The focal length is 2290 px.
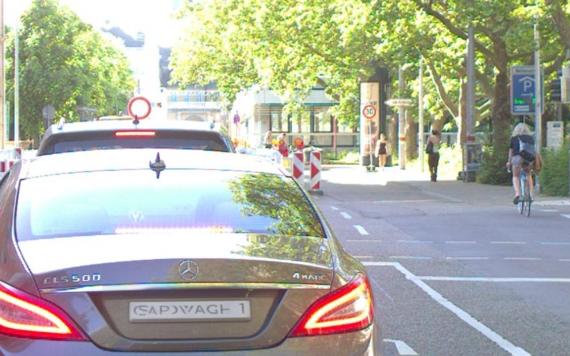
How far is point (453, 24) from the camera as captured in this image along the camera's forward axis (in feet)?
246

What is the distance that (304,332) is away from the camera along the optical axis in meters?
9.23

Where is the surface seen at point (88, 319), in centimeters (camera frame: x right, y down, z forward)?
(-79, 56, 918)

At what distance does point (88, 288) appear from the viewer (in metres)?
9.20

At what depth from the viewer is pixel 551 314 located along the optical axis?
1985cm

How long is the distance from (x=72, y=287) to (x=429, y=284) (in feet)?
46.9

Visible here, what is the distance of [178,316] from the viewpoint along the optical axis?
9208 mm

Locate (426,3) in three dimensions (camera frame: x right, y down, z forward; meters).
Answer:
(4.78, -5.87, 77.62)

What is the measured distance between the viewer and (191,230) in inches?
380

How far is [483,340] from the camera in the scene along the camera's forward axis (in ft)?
55.6

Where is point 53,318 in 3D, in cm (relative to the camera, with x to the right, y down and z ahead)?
(-90, 55, 895)

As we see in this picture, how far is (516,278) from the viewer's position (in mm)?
24472

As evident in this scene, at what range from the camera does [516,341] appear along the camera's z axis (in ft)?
55.6
